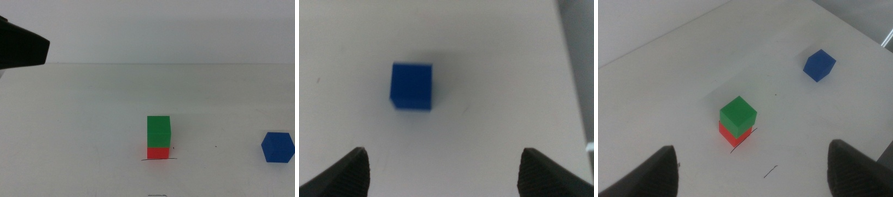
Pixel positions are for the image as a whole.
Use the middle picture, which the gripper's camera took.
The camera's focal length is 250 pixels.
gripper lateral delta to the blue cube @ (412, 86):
Left 1.2 inches
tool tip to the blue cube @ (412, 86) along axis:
7.2 inches
